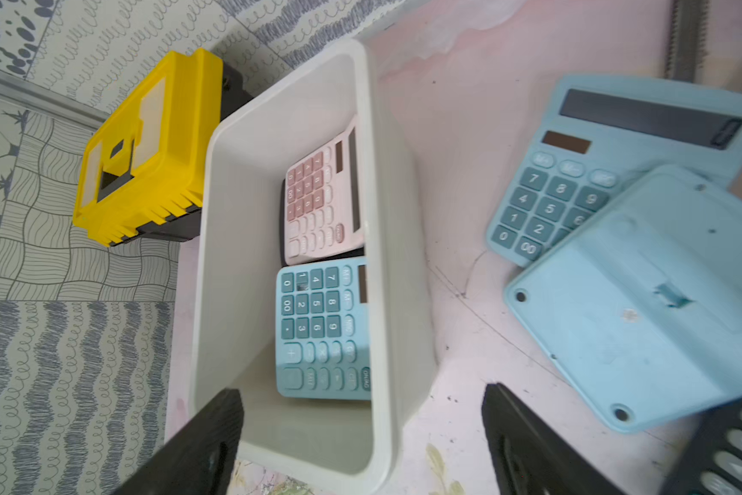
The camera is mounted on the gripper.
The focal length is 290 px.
Measured sideways from the fingers, the position of the light blue calculator seen at (x=322, y=329) is 3.7 centimeters left.
Distance from the claw tips to the face-down blue calculator seen at (x=655, y=299) is estimated at 20.5 centimeters.
Compared with the jaws, the pink calculator seen at (x=324, y=201) is off to the left.
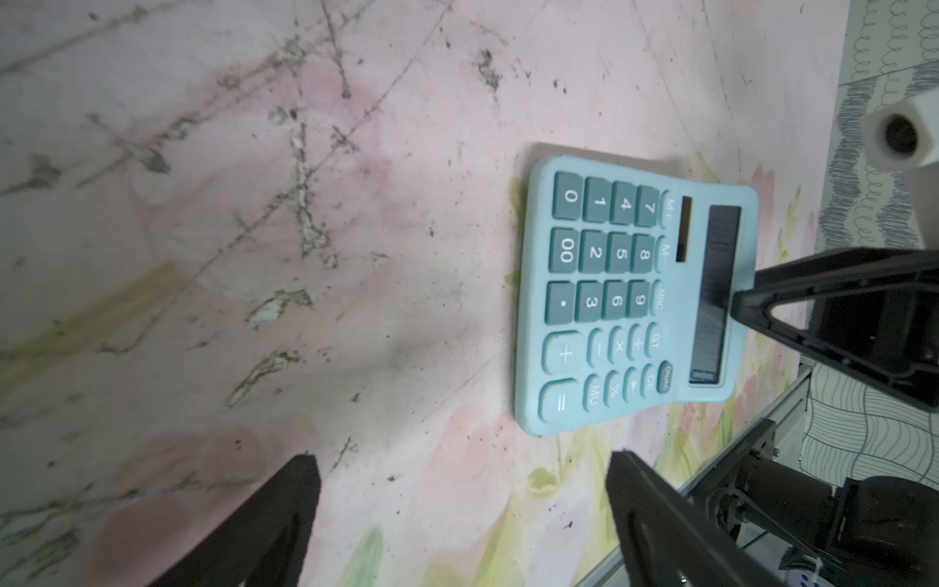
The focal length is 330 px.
Measured sideways from the fingers, the position of the calculator seen at (x=624, y=299) is 7.9 centimeters right.
